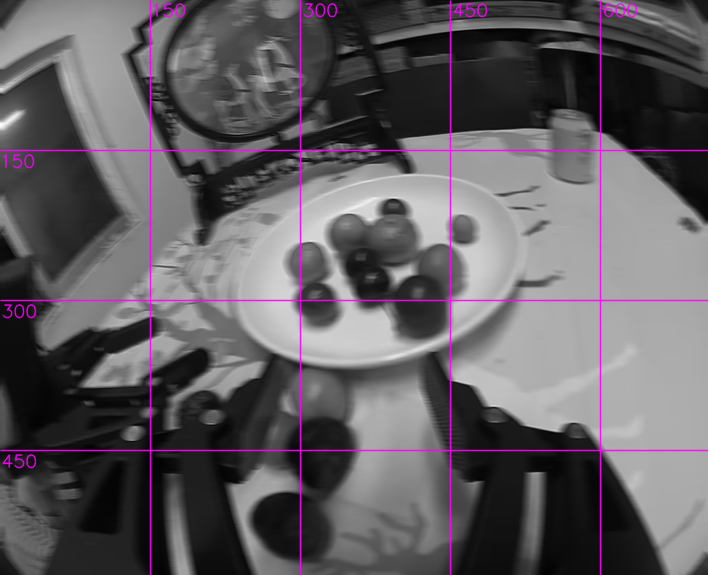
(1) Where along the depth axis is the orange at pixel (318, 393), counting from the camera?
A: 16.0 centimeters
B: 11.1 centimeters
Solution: A: 16.0 centimeters
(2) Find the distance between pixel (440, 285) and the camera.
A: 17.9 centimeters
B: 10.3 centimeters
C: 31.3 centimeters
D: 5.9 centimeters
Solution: A: 17.9 centimeters
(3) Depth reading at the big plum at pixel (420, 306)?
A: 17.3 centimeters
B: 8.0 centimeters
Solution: A: 17.3 centimeters
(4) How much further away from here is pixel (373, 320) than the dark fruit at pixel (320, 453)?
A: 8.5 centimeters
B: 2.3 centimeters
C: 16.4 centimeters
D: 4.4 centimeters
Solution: A: 8.5 centimeters
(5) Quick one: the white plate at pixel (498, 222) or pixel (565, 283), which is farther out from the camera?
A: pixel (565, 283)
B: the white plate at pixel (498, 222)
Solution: B: the white plate at pixel (498, 222)
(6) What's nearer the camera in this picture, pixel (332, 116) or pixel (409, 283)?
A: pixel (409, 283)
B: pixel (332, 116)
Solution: A: pixel (409, 283)
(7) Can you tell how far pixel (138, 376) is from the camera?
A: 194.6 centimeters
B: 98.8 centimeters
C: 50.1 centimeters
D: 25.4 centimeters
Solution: D: 25.4 centimeters
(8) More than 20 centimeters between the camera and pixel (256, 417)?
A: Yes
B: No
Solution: B: No
